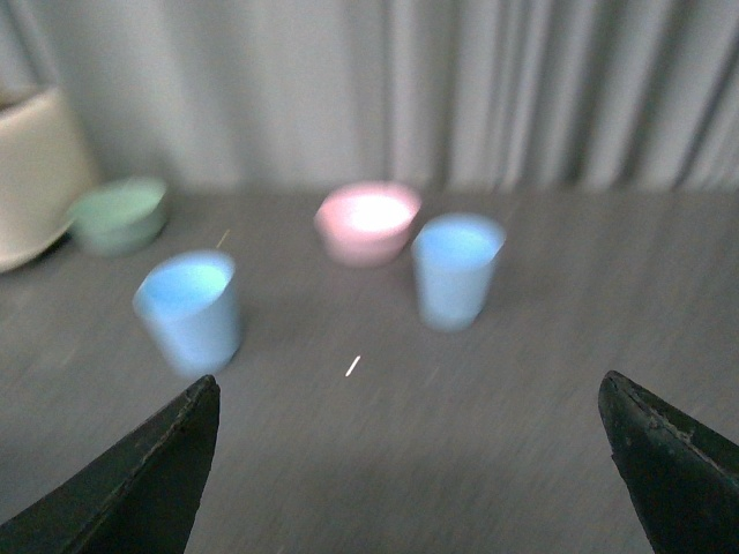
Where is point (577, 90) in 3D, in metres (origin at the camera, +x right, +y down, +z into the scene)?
(0.279, -0.258, 0.613)

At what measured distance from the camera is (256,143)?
0.688m

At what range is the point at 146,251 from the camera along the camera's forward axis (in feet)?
1.678

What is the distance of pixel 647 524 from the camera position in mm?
86

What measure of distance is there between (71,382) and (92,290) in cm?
12.2

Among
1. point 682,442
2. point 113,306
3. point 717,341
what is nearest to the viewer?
point 682,442

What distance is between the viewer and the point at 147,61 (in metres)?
0.627

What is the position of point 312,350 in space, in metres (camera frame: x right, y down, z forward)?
(-0.049, 0.057, 0.390)

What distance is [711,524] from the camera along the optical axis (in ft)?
0.235

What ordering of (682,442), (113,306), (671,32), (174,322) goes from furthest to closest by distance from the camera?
(671,32)
(113,306)
(174,322)
(682,442)

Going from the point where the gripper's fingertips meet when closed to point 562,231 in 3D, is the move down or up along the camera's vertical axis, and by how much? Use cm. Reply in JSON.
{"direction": "up", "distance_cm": 8.0}

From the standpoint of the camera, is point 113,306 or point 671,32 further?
point 671,32

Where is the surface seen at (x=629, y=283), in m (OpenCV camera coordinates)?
(0.248, 0.001, 0.436)

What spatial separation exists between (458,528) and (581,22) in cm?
59.7

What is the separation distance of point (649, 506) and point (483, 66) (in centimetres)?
61.9

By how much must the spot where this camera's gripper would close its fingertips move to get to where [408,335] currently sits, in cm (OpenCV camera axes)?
(2.5, 2.3, 29.7)

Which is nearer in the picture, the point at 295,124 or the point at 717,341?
the point at 717,341

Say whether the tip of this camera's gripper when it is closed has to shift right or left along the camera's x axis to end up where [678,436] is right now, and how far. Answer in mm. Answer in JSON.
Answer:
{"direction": "right", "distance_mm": 45}

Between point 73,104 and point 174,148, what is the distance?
0.482ft

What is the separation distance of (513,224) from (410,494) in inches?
13.27

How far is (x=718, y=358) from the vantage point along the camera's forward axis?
0.365 m

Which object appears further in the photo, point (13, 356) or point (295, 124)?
point (295, 124)

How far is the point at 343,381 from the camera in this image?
36.3 centimetres

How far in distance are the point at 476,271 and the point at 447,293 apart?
32mm

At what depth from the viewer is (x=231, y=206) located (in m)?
0.585

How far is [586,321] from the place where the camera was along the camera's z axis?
15.75 inches

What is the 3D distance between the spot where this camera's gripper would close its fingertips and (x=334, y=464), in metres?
0.238
